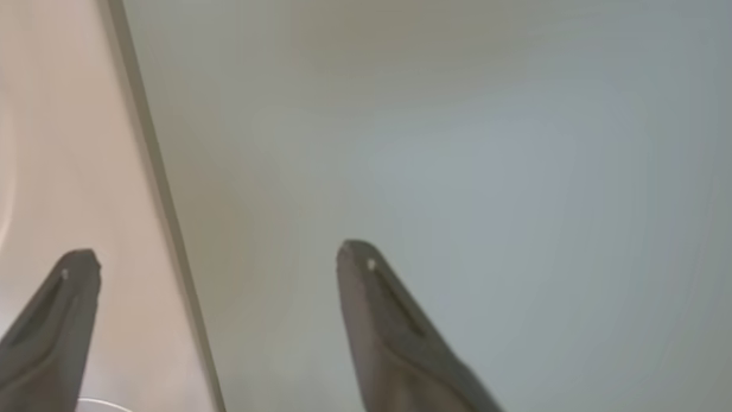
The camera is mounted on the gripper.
I want to know how far pixel x=350, y=403 is from the camera. Give it in cm. Digits only. 44.9
I want to know how far pixel x=438, y=134 is from the camera. Give it in cm. Digits only. 30.9
I want to know how far pixel x=450, y=44 is from the camera. Give it in cm. Digits only. 28.0
I want to know how far pixel x=212, y=122 is from the camera. Give it in cm. Digits only. 29.8
I want to know how far pixel x=172, y=121 is from the camera. Give it in cm. Digits only. 29.7
